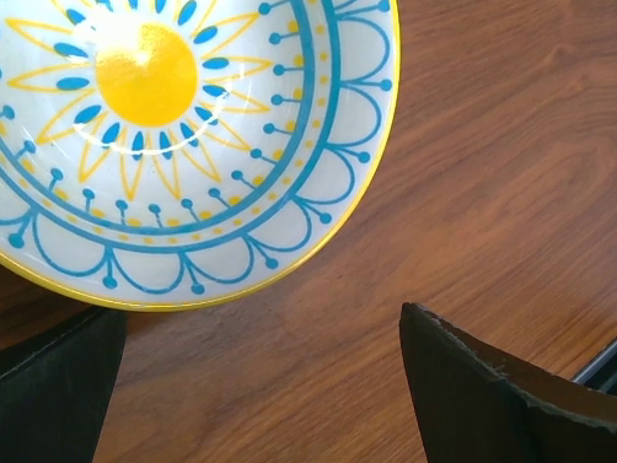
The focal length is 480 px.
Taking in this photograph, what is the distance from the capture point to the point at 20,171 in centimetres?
11.2

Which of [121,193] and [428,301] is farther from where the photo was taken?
[428,301]

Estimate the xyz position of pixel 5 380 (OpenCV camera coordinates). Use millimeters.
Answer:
(-53, 26, 81)

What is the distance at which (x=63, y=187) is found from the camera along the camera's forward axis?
126 mm

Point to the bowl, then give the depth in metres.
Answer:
(133,93), 0.142 metres

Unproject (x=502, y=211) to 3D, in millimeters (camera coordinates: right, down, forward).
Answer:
(112, -11, 281)

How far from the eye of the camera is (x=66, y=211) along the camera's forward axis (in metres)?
0.12

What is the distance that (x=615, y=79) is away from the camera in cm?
31.9

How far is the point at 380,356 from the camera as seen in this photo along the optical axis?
0.816 feet

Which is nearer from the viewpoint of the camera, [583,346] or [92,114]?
[92,114]

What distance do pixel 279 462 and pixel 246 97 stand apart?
16.8cm

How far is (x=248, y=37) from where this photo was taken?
0.15 meters

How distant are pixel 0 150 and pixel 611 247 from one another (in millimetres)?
405

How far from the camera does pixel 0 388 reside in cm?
7.9

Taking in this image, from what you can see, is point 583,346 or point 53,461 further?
point 583,346

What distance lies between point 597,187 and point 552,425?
0.33 m

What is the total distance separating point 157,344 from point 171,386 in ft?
0.06

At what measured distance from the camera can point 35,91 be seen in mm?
124
